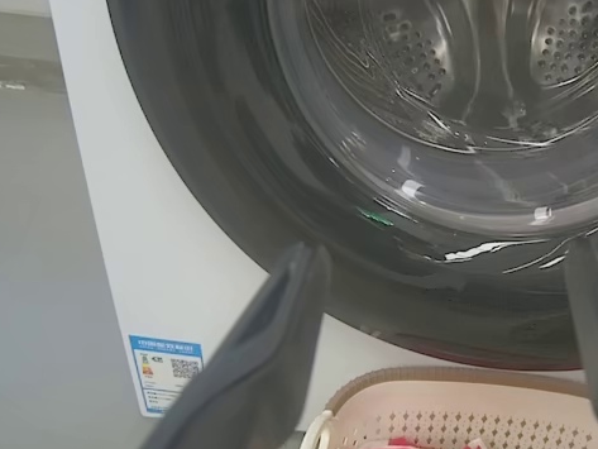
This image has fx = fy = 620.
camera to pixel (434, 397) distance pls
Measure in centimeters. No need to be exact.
57
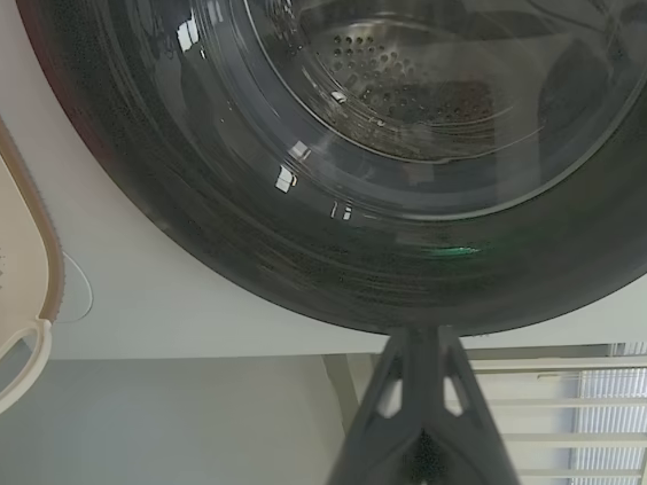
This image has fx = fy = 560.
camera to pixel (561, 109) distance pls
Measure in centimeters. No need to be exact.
39
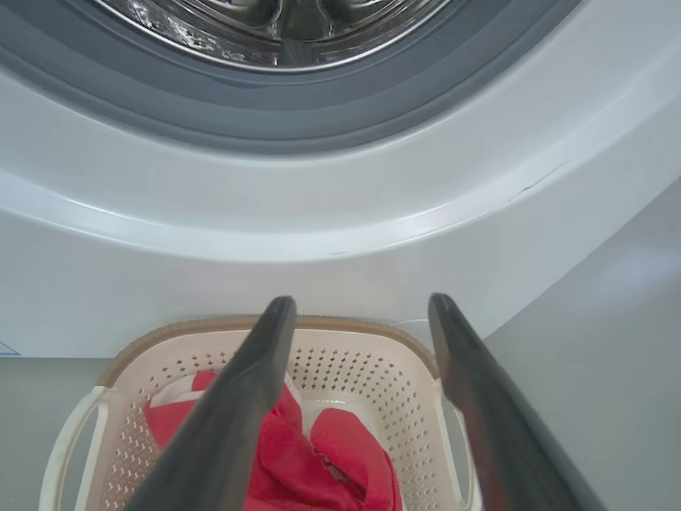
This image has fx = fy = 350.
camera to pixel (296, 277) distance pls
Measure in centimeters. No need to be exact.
29
